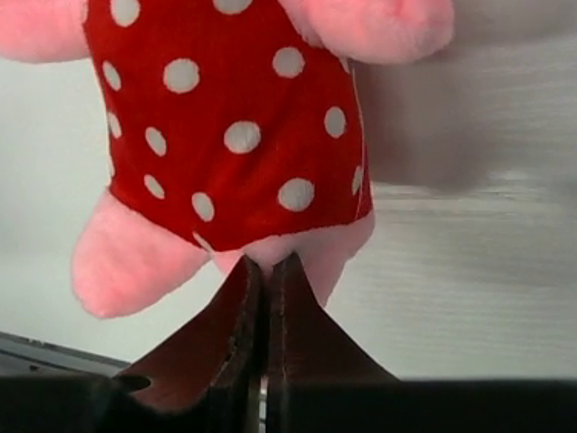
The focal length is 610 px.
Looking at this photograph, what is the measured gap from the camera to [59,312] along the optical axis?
1.214 ft

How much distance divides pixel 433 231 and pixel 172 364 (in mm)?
129

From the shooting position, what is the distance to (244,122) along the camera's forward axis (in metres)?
0.128

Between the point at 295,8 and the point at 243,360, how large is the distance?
0.074 meters

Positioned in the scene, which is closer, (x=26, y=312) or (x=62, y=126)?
(x=62, y=126)

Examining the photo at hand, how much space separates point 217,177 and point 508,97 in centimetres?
8.4

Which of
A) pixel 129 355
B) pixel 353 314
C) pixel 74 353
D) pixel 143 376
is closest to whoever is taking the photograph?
pixel 143 376

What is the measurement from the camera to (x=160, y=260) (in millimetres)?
158

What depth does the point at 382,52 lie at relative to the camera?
120 mm

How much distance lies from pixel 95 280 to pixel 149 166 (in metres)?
0.040

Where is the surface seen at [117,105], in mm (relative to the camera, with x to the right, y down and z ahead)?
(-39, -25, 136)

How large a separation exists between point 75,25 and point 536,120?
11.9 cm

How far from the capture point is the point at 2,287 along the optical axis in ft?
1.339

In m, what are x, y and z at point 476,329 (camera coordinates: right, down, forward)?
(0.061, 0.037, 0.198)

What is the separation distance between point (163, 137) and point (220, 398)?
7.9cm

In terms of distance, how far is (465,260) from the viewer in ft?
0.624

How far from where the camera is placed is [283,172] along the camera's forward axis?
131 millimetres

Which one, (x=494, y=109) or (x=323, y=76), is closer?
(x=323, y=76)

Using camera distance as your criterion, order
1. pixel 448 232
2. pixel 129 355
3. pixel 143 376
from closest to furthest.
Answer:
pixel 143 376
pixel 448 232
pixel 129 355

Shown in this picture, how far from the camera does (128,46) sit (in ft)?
0.413

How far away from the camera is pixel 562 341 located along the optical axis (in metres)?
0.182

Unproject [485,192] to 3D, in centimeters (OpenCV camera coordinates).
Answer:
(5.8, -0.7, 17.7)

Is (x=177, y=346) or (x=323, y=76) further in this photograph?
(x=323, y=76)
